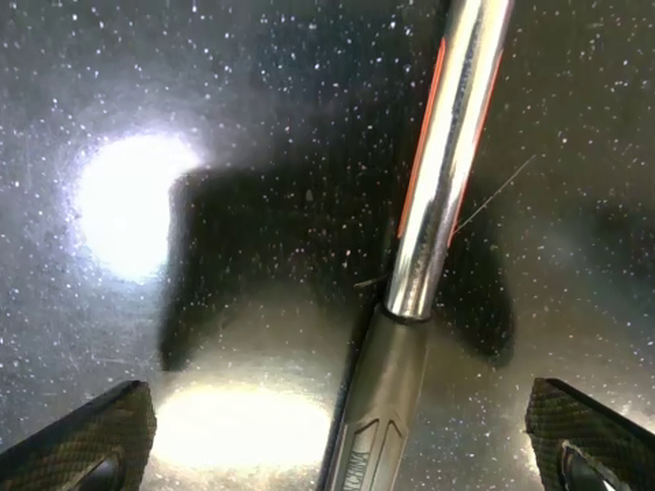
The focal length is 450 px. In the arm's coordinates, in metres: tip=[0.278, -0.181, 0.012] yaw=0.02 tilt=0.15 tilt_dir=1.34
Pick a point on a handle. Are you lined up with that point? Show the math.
Handle: pixel (390, 366)
Going straight down, the gripper lands at: (342, 386)
Offset right in the picture ≈ 0.009 m
Offset up in the picture ≈ 0.010 m
Picture right, in the arm's axes = (cos(yaw), sin(yaw)) = (cos(0.02), sin(0.02)) = (1.000, 0.020)
Picture up, in the arm's axes = (-sin(yaw), cos(yaw)) = (-0.020, 1.000)
Move = offset right × picture right + offset up × picture up = 0.009 × (1.000, 0.020) + 0.010 × (-0.020, 1.000) = (0.009, 0.010) m
New position = tip + move = (0.278, -0.181) + (0.009, 0.010) = (0.287, -0.171) m
Length of the move = √(0.009² + 0.010²) = 0.013 m
Lined up (within 0.02 m)? 0.013 < 0.02, so yes
